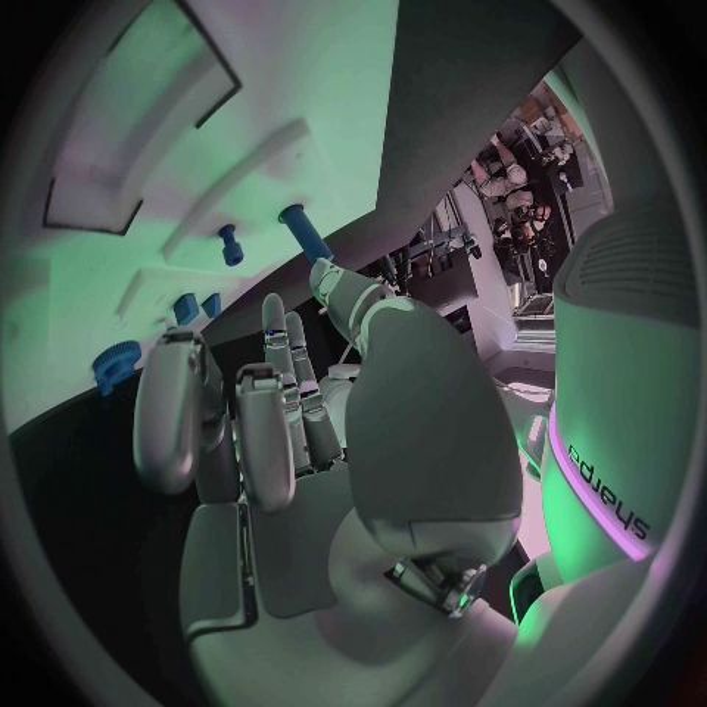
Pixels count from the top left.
The surface at x=255, y=152 — depth? (Unit: centimeters) Return JSON. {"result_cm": 7.3}
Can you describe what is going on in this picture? A grey robotic hand reaches toward a pale panel that has several blue parts on it, including a cylinder and a gear-like piece. To the right is a rounded device with a glowing purple strip and dark lettering. In the background, people sit among equipment in what looks like a workspace.
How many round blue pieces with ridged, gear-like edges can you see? There is one round blue piece with a ridged edge.
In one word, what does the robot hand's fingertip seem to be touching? Peg
